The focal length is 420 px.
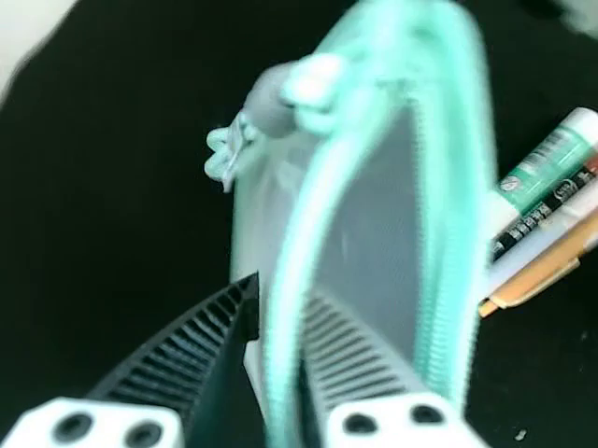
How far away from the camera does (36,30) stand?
30.6cm

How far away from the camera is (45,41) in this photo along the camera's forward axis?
0.305 meters

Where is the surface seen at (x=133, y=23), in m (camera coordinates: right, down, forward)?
(-0.110, -0.136, 0.282)

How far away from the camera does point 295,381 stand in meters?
0.103

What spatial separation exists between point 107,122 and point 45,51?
0.248 ft

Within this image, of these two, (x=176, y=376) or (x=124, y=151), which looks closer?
(x=176, y=376)

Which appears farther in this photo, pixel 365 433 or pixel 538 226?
pixel 538 226

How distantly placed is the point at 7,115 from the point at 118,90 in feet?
0.342

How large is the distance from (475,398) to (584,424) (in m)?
0.056

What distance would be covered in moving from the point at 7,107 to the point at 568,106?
1.234 ft

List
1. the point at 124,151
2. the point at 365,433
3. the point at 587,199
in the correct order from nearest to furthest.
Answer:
1. the point at 365,433
2. the point at 587,199
3. the point at 124,151

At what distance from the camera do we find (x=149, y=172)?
0.287m

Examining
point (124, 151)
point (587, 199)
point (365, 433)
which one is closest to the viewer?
point (365, 433)

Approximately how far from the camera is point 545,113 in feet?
0.711

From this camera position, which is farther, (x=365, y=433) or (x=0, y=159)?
(x=0, y=159)

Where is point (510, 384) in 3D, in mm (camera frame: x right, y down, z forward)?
(116, 85, 231)

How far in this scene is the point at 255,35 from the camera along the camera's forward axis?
0.845 feet

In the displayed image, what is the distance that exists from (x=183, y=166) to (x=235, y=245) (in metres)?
0.064

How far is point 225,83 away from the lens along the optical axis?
266mm

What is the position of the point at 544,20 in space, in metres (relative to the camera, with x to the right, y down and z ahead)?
(0.124, -0.106, 0.213)

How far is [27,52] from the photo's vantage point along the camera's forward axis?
311mm

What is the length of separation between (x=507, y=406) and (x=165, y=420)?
22.1 cm

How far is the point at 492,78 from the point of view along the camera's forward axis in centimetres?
22.2
